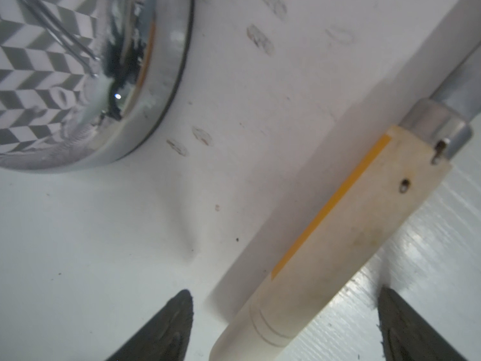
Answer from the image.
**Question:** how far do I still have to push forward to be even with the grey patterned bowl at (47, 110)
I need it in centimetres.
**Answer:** 2.8

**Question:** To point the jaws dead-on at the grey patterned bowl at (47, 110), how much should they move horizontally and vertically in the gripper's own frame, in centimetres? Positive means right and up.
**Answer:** -9.6, 7.1

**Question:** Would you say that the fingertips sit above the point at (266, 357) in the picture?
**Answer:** yes

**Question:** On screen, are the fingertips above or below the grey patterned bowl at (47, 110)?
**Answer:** below

